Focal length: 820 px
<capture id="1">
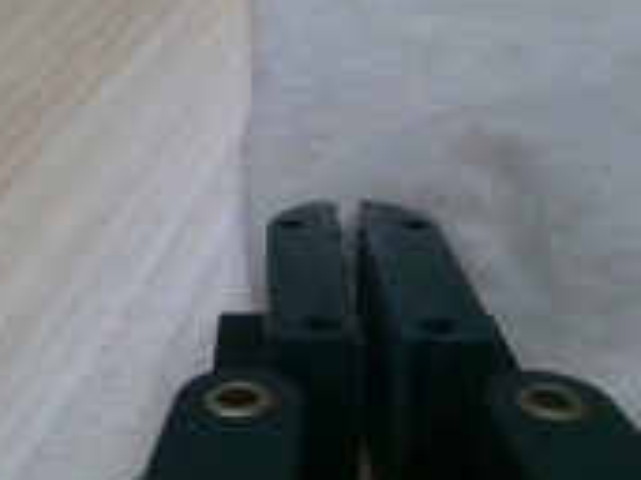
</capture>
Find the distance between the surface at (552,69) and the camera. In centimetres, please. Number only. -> 11.3
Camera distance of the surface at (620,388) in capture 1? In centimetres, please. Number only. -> 9.5
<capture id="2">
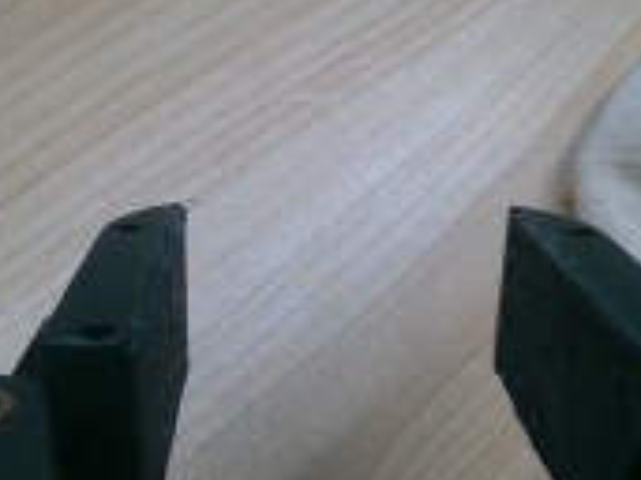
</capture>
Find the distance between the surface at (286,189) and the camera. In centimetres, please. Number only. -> 16.6
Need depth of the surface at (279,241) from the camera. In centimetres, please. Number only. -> 16.0
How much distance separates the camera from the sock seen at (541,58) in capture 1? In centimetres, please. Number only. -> 11.5
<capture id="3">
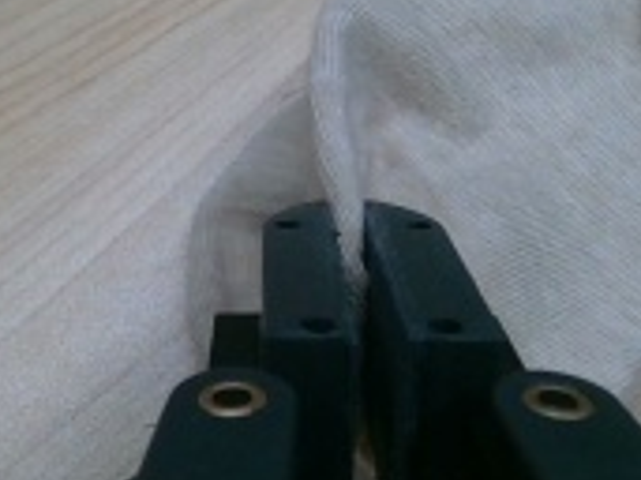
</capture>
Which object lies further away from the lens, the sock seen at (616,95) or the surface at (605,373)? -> sock seen at (616,95)
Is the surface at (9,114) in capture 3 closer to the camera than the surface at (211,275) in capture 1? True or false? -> False.
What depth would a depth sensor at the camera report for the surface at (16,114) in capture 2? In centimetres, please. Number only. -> 17.4
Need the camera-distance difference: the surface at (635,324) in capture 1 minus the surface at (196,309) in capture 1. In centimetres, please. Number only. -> -2.5
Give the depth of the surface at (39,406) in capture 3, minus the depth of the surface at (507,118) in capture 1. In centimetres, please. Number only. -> 2.8
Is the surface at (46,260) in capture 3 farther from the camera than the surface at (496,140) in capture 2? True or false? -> False.
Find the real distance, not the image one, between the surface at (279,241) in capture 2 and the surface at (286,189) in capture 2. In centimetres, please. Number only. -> 1.2
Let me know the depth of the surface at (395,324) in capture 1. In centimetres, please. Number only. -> 7.8
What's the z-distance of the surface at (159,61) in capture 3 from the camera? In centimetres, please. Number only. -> 17.6
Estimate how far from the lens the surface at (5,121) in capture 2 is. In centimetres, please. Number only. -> 17.2
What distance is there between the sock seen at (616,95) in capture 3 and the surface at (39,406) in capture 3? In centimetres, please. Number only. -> 11.9
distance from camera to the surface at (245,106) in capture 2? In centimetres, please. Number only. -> 17.7
